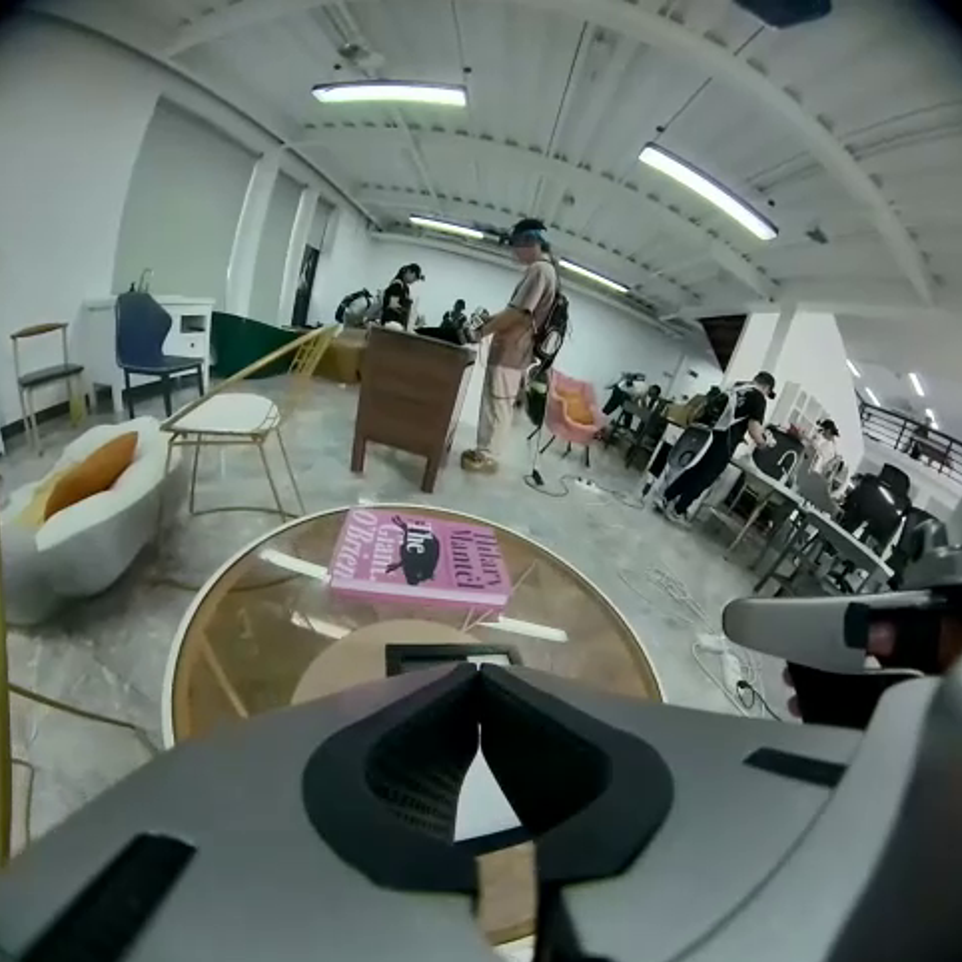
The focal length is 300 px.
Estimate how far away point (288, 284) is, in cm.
310.9
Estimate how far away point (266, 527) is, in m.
1.013
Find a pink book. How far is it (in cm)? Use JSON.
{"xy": [410, 559], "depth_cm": 39.5}
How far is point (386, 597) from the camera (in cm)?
35.2
